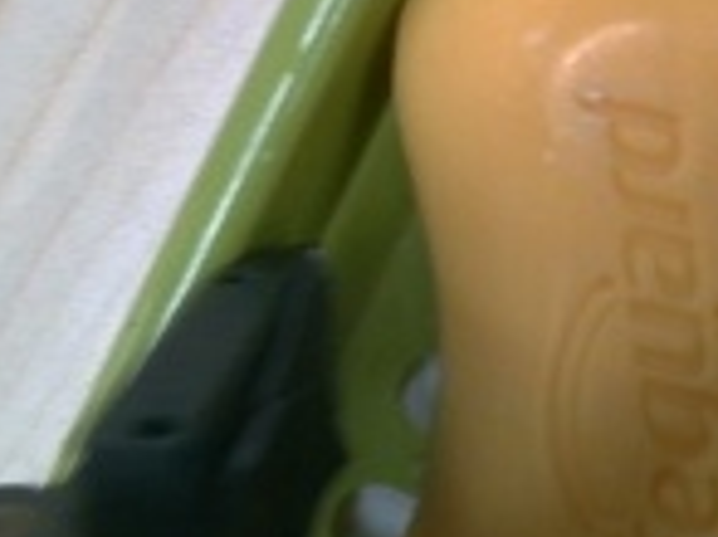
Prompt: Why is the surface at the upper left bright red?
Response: It isn't red; it's whitish.

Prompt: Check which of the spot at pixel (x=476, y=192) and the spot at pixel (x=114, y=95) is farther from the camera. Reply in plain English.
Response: The spot at pixel (x=114, y=95) is the farther one.

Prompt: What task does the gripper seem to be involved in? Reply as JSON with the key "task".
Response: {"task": "handling a soap dish with a bar of soap in it"}

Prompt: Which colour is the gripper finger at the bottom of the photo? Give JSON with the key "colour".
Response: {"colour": "black"}

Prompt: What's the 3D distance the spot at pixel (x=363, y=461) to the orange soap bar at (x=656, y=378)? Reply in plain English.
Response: Straight line: 5.5 cm.

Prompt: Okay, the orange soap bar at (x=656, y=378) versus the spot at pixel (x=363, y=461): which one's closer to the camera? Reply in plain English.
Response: the orange soap bar at (x=656, y=378)

